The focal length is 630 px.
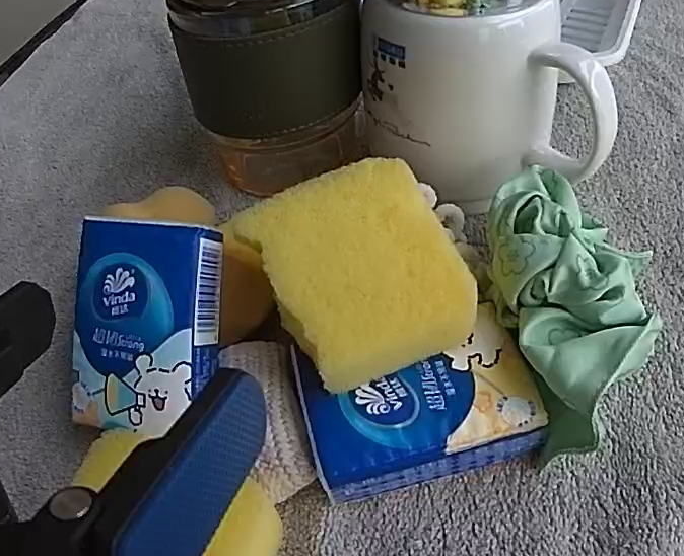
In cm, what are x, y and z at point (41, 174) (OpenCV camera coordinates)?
(-18.9, -5.5, 34.9)

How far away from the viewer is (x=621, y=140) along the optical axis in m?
0.302

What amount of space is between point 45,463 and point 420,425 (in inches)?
5.99

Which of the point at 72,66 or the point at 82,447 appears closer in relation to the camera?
the point at 82,447

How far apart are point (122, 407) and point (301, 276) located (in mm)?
81

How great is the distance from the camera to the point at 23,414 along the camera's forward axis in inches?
9.36

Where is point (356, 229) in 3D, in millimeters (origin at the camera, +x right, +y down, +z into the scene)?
(5, -15, 196)

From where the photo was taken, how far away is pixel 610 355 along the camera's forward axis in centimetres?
17.0

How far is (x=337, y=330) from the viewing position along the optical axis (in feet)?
0.596

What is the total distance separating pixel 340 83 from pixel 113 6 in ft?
1.211

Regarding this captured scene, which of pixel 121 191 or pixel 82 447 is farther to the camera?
pixel 121 191

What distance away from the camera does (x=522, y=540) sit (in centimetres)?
18.0

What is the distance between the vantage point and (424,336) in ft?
0.588

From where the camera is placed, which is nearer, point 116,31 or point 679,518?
point 679,518

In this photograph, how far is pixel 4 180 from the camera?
1.140 feet

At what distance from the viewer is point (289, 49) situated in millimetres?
238

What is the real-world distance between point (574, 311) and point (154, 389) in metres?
0.140

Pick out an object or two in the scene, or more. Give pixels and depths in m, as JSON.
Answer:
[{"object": "upright blue tissue pack", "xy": [141, 309], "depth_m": 0.205}, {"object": "green scrunchie", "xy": [561, 278], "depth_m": 0.180}, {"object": "white lidded mug", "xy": [475, 72], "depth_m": 0.224}, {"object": "flat tissue pack", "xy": [425, 421], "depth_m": 0.186}]
